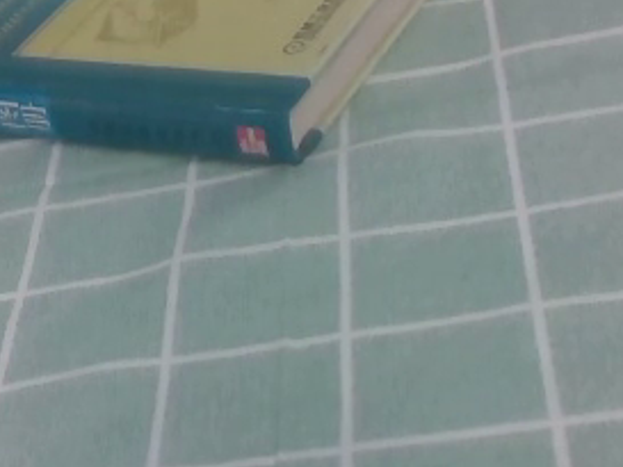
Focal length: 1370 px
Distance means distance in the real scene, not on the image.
How far off is the point at column 459, row 265 from the point at column 482, row 158? A rough figure will do.
Answer: 46 mm.
Of the point at column 482, row 158 and the point at column 359, row 361, which has the smaller depth?
Answer: The point at column 359, row 361.
Let me know the depth of the point at column 503, row 445. A rough figure will do.
Answer: 301 mm.
